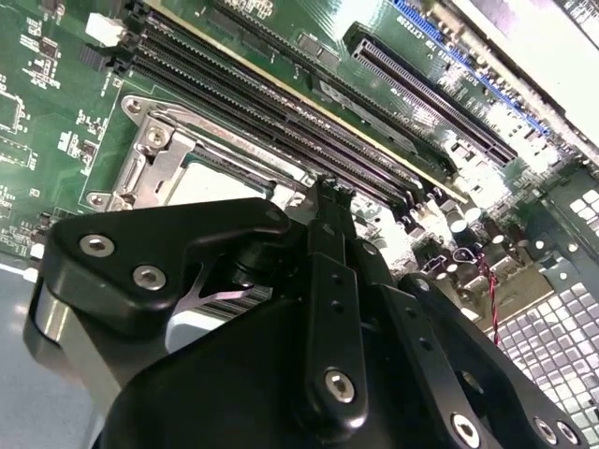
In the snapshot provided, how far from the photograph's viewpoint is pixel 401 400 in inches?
2.90

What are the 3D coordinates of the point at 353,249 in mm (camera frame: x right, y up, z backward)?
(18, -9, -124)

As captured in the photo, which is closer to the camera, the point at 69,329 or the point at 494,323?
the point at 69,329

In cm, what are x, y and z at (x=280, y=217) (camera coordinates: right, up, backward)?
(-0.6, 0.1, -11.6)

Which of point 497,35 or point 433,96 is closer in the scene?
point 497,35

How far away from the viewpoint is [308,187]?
0.172 metres

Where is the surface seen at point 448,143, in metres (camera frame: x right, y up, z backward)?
(0.068, 0.035, -0.167)

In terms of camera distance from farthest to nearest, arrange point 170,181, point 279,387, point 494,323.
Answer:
point 494,323 → point 170,181 → point 279,387

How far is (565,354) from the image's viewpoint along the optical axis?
17.2 cm

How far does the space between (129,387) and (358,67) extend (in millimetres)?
130

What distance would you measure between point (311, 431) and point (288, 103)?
0.120m

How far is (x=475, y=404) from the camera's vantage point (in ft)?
0.285

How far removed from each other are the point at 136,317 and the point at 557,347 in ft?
0.635

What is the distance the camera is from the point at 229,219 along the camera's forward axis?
0.338 ft

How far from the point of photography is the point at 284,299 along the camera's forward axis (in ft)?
0.297

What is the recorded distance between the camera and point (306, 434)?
0.200 ft

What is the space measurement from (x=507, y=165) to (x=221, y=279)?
0.134m

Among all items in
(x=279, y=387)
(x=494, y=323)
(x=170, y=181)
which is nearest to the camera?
(x=279, y=387)

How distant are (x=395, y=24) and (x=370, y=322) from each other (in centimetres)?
10.5

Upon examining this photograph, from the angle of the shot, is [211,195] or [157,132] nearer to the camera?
[157,132]

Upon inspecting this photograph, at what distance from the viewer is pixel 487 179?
182 mm

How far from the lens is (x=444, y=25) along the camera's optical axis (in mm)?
70

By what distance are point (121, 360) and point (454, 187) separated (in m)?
0.139
